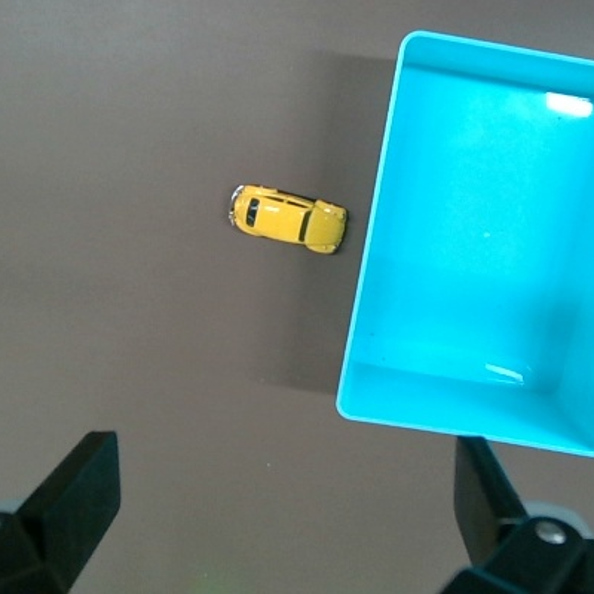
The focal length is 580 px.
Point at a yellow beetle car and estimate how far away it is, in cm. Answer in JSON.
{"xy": [262, 211], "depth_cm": 52.6}
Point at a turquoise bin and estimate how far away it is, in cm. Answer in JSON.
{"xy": [532, 174], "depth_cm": 55.0}
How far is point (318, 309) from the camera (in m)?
0.578
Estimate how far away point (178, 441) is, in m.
0.606
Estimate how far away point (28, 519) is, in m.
0.113
